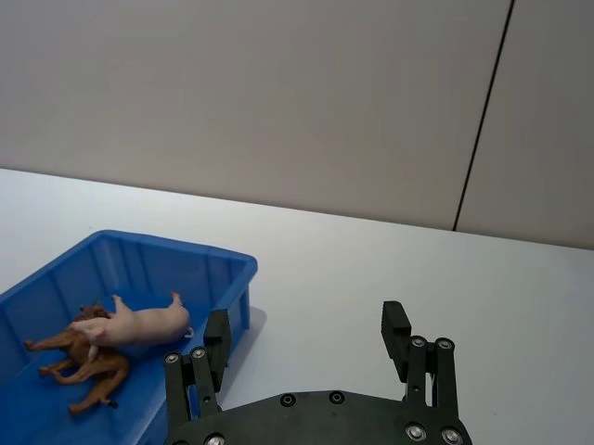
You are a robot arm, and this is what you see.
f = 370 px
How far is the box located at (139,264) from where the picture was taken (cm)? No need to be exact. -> About 37 cm
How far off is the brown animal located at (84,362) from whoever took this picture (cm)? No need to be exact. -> About 29 cm
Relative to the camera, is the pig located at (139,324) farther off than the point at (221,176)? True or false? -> False
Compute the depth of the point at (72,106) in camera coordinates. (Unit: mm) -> About 594 mm
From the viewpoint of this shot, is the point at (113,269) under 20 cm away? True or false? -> False
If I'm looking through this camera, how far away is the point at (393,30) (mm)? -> About 431 mm
